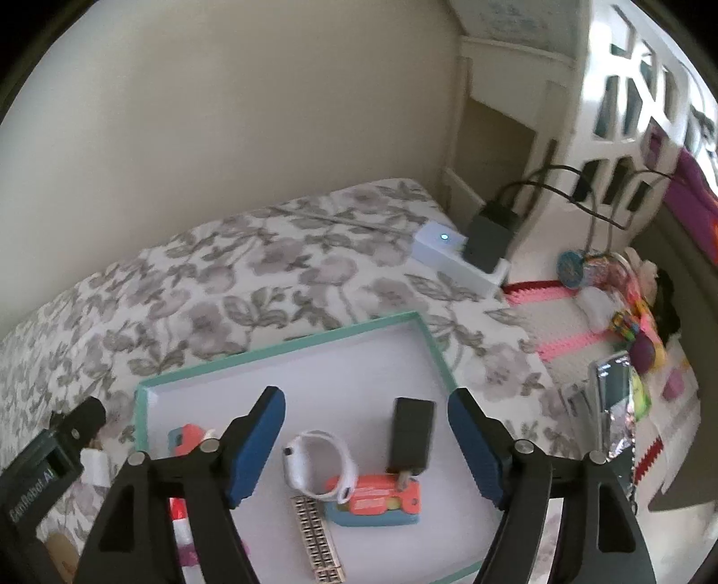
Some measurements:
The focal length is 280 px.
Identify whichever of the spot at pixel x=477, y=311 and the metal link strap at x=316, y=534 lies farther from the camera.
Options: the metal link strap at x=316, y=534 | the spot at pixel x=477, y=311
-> the spot at pixel x=477, y=311
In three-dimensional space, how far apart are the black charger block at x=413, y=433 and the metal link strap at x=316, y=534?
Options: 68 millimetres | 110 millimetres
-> 110 millimetres
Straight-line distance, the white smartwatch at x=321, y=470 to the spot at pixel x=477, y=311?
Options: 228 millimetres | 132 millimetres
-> 228 millimetres
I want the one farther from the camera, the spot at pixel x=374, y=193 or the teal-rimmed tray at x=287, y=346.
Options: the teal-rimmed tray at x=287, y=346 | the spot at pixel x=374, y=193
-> the spot at pixel x=374, y=193
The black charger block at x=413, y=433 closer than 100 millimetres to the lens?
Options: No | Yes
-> No
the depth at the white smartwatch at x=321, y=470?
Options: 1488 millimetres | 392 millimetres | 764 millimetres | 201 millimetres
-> 201 millimetres
